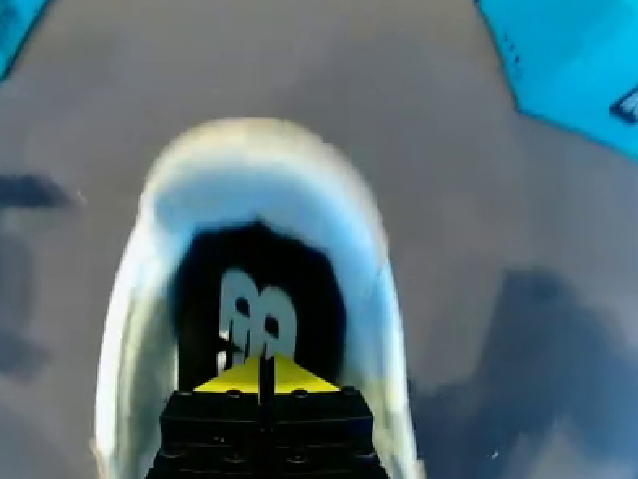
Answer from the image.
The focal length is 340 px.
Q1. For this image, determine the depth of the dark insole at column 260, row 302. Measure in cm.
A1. About 11.7 cm.

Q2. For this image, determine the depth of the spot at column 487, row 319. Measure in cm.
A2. About 18.7 cm.

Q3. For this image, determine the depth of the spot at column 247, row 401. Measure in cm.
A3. About 8.3 cm.

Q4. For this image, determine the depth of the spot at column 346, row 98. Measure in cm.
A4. About 19.7 cm.

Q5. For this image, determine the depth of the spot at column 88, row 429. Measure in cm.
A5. About 13.5 cm.

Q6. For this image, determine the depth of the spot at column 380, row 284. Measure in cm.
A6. About 8.1 cm.

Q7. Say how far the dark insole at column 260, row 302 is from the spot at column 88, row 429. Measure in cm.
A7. About 13.4 cm.

